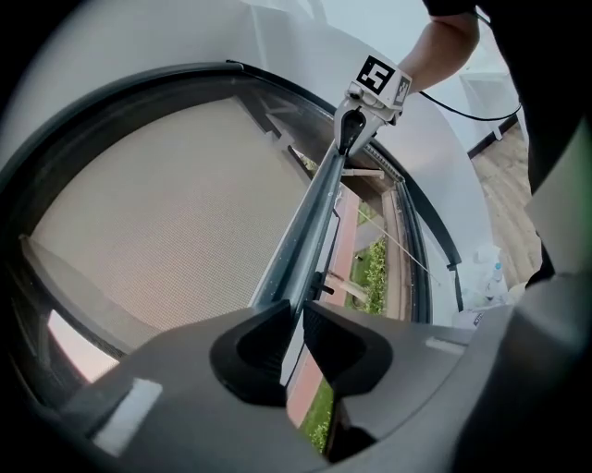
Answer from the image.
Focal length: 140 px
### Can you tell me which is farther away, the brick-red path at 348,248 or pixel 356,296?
the brick-red path at 348,248

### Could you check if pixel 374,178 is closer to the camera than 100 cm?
yes

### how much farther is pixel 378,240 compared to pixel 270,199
428.5 cm

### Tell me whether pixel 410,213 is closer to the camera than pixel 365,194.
yes

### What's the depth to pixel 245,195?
39.7 cm

